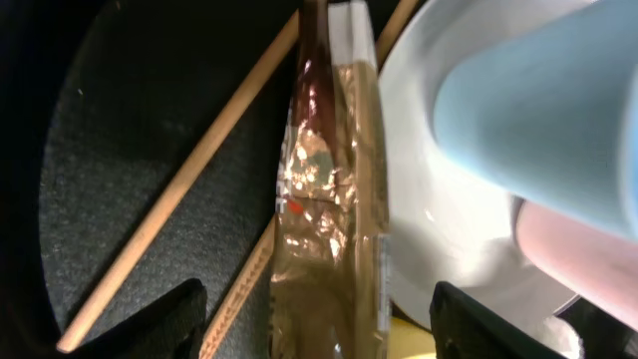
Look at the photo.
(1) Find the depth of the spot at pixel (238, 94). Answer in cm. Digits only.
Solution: 12.8
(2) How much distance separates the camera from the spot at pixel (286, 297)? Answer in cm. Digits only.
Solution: 11.3
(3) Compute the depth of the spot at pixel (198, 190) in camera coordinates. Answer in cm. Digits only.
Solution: 13.1
